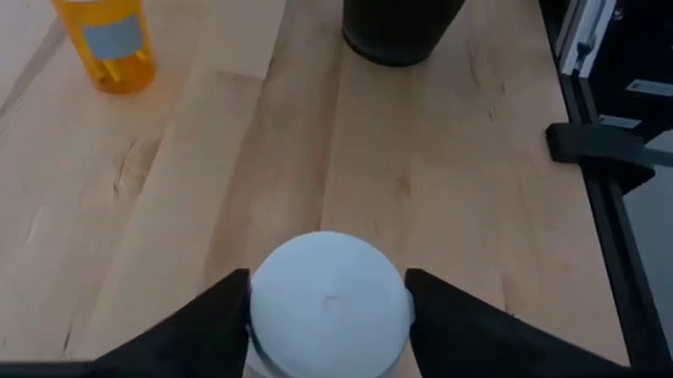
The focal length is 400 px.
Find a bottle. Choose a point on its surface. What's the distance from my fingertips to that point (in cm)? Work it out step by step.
Where the fingertips would meet: pixel (331, 291), depth ≈ 11.0 cm
Bottle: pixel (104, 23), depth ≈ 19.0 cm
Ahead = object depth - fingertip depth = 19.0 - 11.0 = 8.0 cm
Right of the fingertips ≈ -10.3 cm
Down from the fingertips ≈ -11.6 cm
Total distance = √(ahead² + right² + down²) = √(8.0² + (-10.3)² + (-11.6)²) = 17.5 cm
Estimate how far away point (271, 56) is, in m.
0.26
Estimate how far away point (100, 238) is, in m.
0.19
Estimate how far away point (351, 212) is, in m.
0.20
